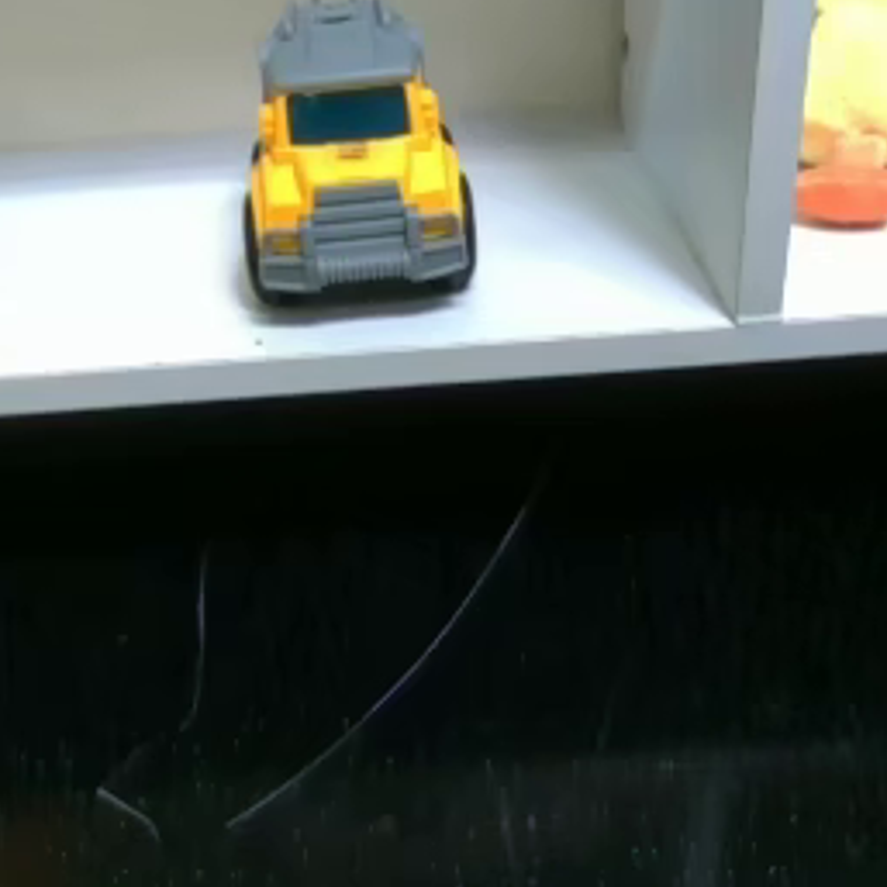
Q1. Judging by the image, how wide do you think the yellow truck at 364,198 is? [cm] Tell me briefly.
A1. Somewhere near 5.5 cm.

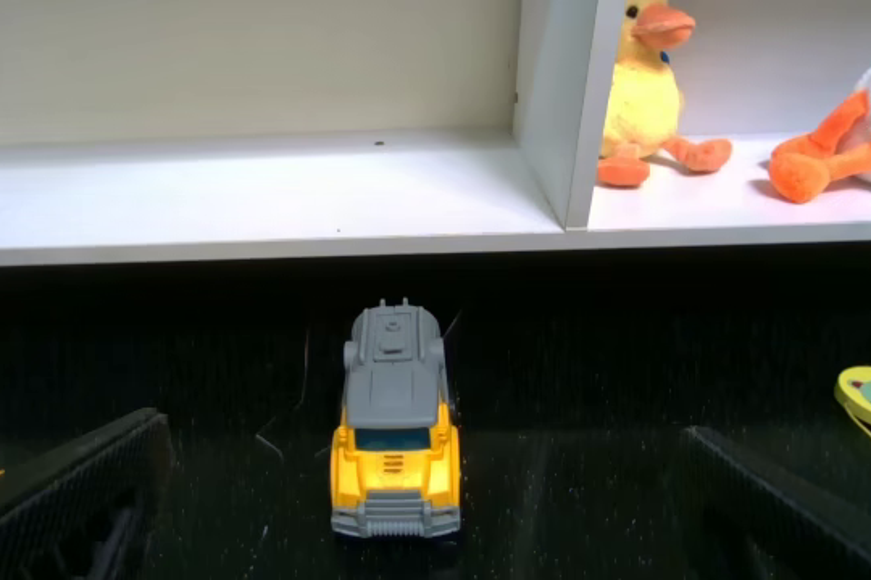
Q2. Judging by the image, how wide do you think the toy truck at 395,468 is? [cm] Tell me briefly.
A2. Somewhere near 4.9 cm.

